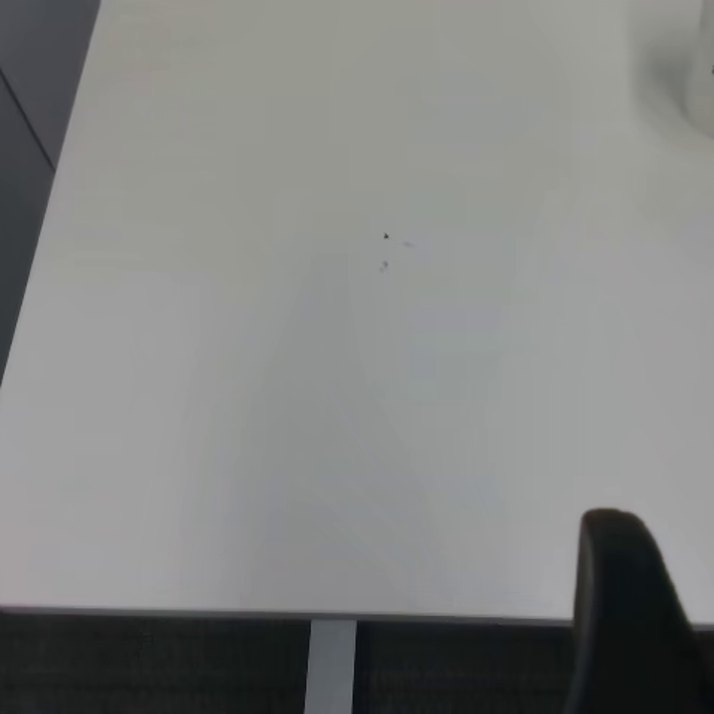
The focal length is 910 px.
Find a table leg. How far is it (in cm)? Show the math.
Pixel: (329, 687)
Opposite edges: (309, 665), (353, 668)
Size in pixels = sqrt((353 - 309)**2 + (668 - 665)**2) = 44 px
True size ~ 5.8 cm
Depth = focal length * true size / size in pixels = 910 * 5.8 / 44 = 120.0 cm
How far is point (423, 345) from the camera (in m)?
0.536
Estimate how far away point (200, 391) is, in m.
0.525
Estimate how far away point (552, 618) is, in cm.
46.8
